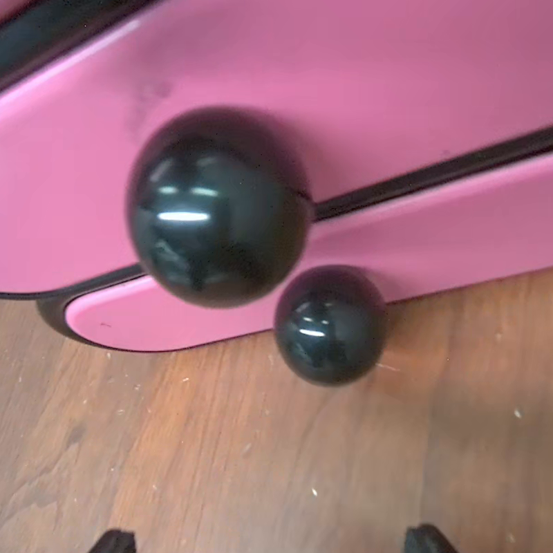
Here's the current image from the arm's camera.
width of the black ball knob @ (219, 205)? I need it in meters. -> Roughly 0.03 m.
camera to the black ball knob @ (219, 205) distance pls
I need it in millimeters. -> Roughly 66 mm.
